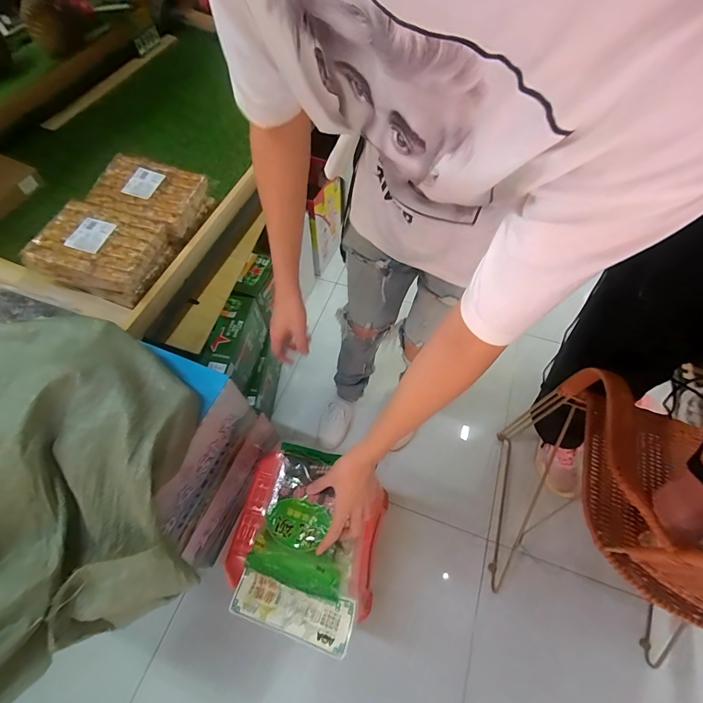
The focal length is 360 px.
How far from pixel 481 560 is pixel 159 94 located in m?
1.77

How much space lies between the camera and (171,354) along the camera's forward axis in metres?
0.62

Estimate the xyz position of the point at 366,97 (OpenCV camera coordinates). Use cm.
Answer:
(1.4, -23.7, 33.4)

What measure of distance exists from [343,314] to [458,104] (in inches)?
27.08

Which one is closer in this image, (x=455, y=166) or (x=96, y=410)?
(x=455, y=166)

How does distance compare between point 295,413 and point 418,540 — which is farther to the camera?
point 295,413

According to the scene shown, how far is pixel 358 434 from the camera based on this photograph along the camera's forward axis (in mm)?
1219

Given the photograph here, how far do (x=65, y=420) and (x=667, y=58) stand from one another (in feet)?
2.20

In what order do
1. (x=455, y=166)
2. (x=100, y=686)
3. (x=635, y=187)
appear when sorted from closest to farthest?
(x=635, y=187) → (x=455, y=166) → (x=100, y=686)

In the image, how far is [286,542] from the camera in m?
0.59

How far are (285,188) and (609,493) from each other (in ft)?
2.77

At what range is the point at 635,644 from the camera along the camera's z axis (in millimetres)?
944

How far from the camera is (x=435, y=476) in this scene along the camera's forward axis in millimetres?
1168

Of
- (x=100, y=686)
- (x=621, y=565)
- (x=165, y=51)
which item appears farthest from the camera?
(x=165, y=51)

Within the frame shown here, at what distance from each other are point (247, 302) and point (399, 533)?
834 mm

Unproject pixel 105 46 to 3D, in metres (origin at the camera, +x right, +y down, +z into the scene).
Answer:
(-0.762, -0.945, 1.106)

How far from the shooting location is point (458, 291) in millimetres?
620

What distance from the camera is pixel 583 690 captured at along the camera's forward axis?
0.91m

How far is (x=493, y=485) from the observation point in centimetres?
114.9

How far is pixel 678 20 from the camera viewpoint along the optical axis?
150 millimetres

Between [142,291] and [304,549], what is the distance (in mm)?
584

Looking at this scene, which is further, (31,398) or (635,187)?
(31,398)

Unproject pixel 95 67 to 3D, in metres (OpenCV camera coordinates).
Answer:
(-0.768, -0.855, 1.074)
